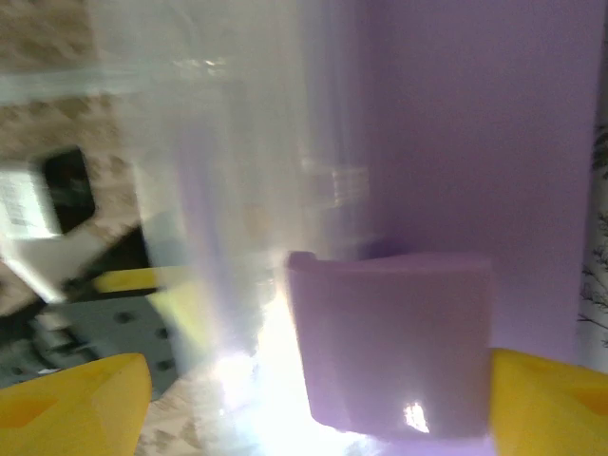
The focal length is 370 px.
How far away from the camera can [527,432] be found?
7.2 cm

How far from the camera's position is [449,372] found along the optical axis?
0.294ft

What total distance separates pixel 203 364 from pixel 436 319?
0.11 m

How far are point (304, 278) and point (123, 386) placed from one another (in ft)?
0.16

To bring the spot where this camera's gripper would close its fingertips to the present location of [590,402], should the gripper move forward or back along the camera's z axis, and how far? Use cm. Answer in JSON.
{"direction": "back", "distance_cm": 2.4}

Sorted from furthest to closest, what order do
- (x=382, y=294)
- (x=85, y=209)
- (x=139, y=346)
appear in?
1. (x=85, y=209)
2. (x=139, y=346)
3. (x=382, y=294)

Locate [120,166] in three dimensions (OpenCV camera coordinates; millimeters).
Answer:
(-380, -124, 750)

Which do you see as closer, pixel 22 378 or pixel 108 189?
pixel 22 378

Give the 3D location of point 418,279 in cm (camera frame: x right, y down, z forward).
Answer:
(2.7, 1.3, 9.0)

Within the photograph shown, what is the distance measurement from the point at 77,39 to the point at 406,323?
766 mm

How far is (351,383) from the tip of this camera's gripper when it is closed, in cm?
1.4

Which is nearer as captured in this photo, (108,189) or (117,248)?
(117,248)

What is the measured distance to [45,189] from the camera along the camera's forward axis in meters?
0.17

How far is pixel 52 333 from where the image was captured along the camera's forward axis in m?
0.17

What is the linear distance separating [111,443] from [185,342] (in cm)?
8.4

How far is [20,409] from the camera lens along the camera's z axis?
7.0 centimetres

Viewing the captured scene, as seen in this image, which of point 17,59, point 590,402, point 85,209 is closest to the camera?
point 590,402

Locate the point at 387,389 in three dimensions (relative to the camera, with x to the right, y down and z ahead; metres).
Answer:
(0.021, 0.042, 0.097)

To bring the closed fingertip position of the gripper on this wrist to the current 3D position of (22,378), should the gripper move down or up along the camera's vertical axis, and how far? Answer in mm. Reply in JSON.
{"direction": "down", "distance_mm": 46}

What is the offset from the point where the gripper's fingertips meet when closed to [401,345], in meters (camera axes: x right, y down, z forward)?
(0.023, -0.006, 0.000)

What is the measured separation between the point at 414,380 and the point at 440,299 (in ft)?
0.07

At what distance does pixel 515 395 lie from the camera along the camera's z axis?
0.249 feet

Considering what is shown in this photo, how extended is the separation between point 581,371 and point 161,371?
0.513 feet

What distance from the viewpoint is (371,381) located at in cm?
9.8

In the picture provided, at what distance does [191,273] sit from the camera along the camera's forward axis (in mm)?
157

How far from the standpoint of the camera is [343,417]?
0.10 meters

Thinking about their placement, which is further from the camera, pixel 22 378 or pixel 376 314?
pixel 22 378
